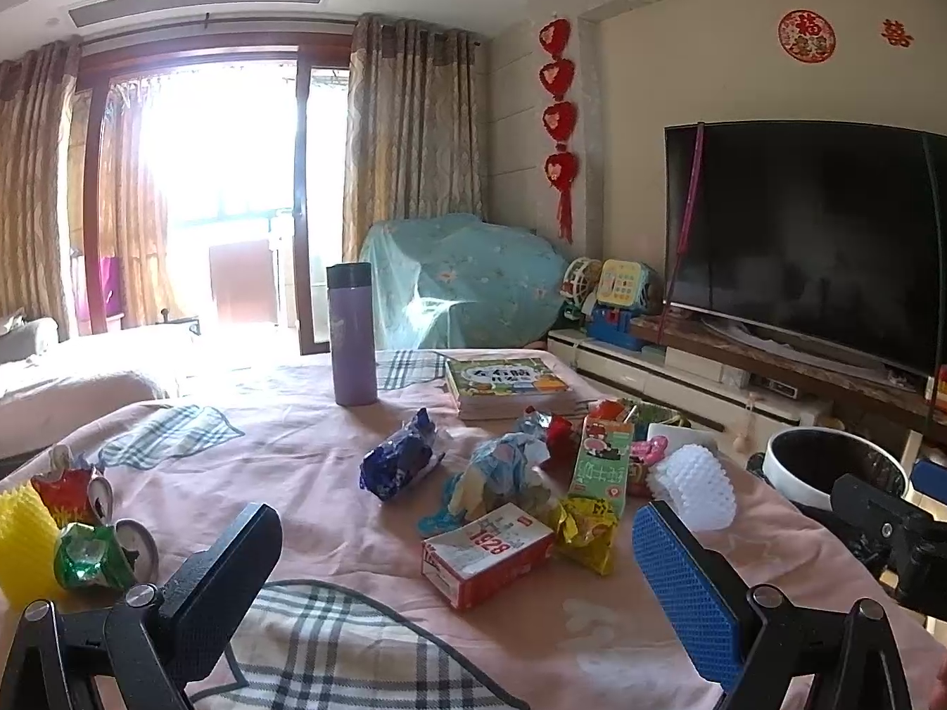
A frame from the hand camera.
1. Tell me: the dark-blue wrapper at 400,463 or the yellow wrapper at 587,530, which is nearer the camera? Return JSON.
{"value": "yellow wrapper"}
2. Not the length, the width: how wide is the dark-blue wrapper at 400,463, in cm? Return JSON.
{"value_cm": 4.3}
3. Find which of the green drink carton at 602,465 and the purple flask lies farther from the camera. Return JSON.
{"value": "purple flask"}
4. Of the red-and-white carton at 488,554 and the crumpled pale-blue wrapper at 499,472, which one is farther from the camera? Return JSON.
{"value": "crumpled pale-blue wrapper"}
